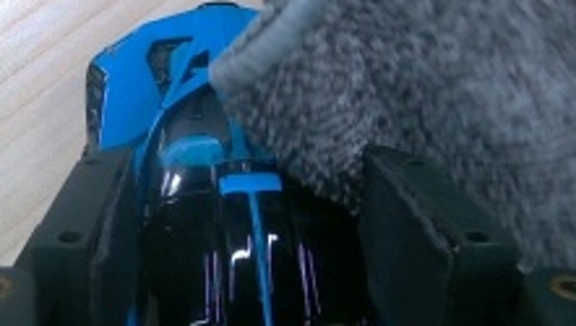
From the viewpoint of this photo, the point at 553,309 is 6.6 centimeters away.
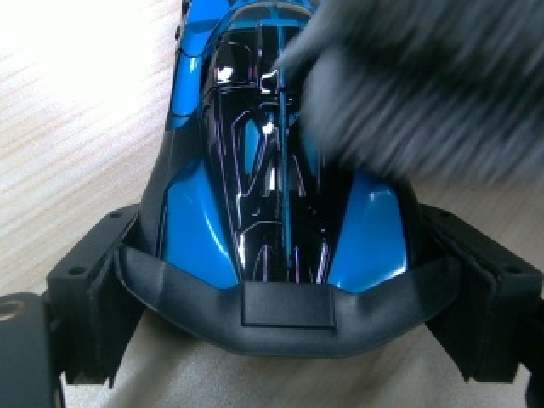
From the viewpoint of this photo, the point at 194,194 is 7.7 centimeters away.
